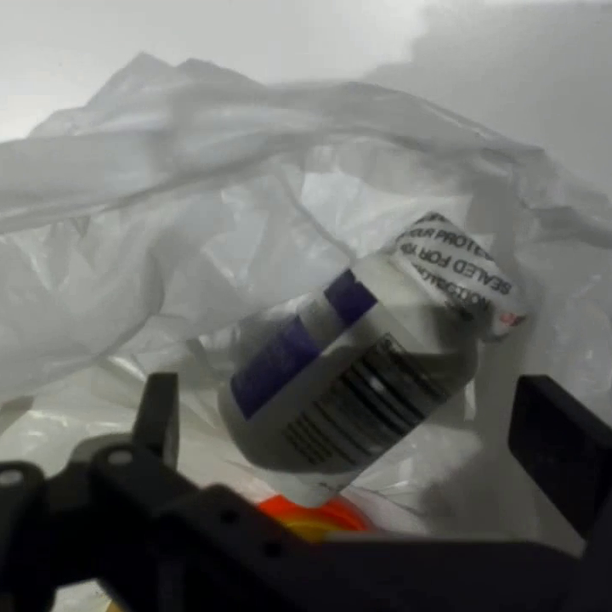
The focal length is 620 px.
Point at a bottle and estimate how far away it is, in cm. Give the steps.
Location: (368, 359)
Edge pixels: (248, 459), (490, 256)
Apparent span = sqrt((490 - 248)^2 + (459 - 256)^2) = 316 px
Physical span: about 7.9 cm
Depth = focal length * physical span / apparent span = 620 * 7.9 / 316 = 15.5 cm
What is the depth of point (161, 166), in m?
0.153
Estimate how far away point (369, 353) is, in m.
0.148
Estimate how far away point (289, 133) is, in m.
0.152
